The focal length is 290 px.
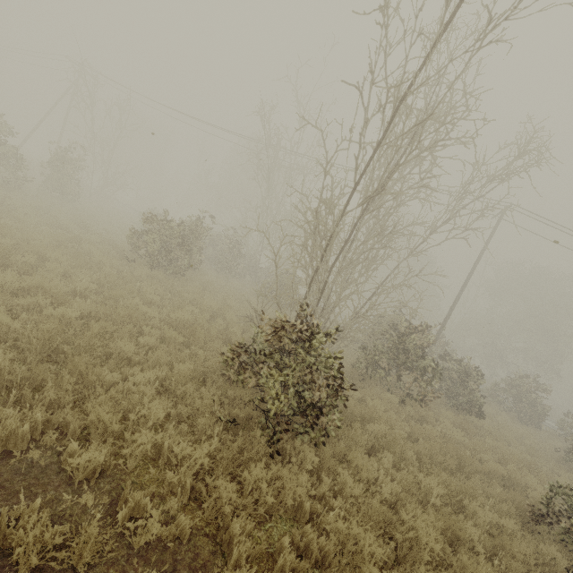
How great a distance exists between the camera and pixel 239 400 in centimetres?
586

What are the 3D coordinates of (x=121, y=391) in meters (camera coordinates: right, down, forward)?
(-2.81, 1.79, 4.87)

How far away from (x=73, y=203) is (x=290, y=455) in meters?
23.9

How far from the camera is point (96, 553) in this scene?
2.70 metres

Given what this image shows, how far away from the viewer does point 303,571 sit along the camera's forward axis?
357cm

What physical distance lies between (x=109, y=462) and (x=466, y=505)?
6.96m

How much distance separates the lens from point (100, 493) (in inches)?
133

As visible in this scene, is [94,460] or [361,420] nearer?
[94,460]

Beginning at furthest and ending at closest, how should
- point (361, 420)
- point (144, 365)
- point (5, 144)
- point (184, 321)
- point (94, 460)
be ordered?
point (5, 144) → point (184, 321) → point (361, 420) → point (144, 365) → point (94, 460)

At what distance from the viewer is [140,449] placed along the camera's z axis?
3.76 m

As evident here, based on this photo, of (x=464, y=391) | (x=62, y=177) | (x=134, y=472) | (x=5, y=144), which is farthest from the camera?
(x=62, y=177)

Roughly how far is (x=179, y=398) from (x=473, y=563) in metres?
5.70

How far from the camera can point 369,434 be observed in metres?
7.01

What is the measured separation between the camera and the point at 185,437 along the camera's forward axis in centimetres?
443

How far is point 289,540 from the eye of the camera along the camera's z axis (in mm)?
3586

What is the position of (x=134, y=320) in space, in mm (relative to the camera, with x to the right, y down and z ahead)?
(-3786, 838, 7148)

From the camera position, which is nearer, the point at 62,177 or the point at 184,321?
the point at 184,321

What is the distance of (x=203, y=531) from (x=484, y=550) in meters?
5.17

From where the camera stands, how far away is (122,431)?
171 inches

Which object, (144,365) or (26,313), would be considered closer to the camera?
(144,365)

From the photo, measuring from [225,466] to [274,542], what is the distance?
1.11 m
